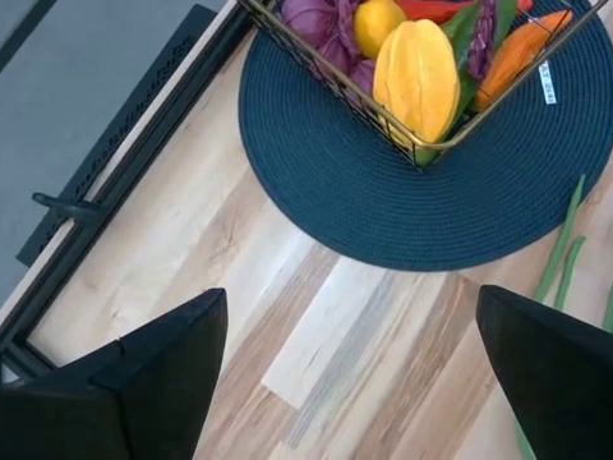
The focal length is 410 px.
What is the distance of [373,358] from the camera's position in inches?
14.68

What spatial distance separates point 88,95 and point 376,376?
1536 millimetres

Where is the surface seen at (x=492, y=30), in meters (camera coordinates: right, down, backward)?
(0.159, -0.171, -0.349)

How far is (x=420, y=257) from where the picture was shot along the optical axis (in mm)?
385

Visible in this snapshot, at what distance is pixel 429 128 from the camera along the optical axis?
1.096 ft

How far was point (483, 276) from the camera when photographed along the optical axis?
0.38 meters

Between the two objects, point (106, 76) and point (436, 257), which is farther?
point (106, 76)

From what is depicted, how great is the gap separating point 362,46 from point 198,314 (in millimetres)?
368

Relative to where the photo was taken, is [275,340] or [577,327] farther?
[275,340]

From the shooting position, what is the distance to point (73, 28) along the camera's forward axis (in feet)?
5.15

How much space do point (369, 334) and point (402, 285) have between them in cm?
5.4

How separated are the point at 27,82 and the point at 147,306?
157.1 cm

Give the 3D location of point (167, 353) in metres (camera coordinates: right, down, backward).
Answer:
(-0.024, 0.022, -0.073)

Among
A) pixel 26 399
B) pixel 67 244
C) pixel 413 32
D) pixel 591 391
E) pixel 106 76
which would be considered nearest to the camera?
pixel 26 399

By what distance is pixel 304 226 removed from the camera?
1.334 feet

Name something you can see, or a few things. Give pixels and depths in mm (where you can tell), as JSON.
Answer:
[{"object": "mat", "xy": [438, 203], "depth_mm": 393}, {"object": "basket", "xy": [323, 77]}]

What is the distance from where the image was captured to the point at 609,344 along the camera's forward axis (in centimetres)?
7.1

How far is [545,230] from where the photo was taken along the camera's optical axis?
374mm
